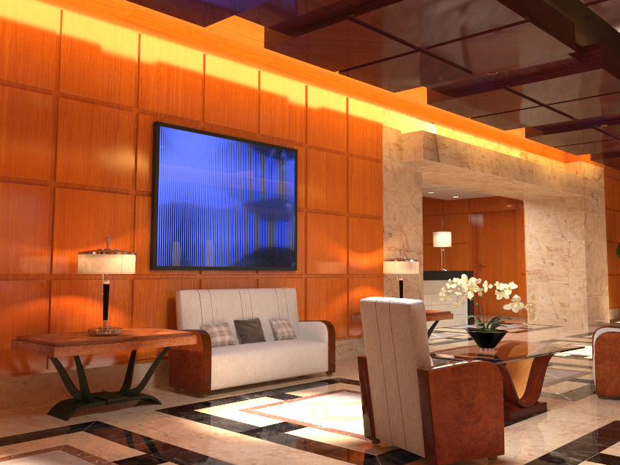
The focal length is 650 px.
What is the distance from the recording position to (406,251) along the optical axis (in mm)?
9516

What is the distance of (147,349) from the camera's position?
6.18 metres

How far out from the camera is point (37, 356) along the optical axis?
17.7 ft

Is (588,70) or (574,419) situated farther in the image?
(588,70)

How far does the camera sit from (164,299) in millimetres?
6338

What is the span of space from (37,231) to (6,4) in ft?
6.28

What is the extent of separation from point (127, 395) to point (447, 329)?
861cm

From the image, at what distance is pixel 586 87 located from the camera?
24.9 feet

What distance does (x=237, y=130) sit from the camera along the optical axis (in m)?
7.14

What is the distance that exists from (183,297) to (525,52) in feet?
13.5

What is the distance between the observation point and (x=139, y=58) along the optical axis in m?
6.23

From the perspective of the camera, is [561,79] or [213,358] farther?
[561,79]

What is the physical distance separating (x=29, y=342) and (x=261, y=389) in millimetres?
2213

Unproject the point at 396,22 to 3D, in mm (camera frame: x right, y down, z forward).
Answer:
(755, -1824, 5575)

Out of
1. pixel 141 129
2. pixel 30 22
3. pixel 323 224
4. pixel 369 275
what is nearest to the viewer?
pixel 30 22

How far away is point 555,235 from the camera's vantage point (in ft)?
46.4

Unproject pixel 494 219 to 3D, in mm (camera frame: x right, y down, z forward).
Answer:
(4819, -338, 16967)

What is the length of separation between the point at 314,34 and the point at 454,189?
30.0 feet

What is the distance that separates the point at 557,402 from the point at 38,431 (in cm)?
421

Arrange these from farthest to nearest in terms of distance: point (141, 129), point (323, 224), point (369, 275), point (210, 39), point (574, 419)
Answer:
point (369, 275), point (323, 224), point (210, 39), point (141, 129), point (574, 419)

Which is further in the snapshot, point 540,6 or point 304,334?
point 304,334

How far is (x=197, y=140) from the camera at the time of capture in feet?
21.8

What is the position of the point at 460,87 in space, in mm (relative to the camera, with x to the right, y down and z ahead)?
(1852, -1778, 7906)
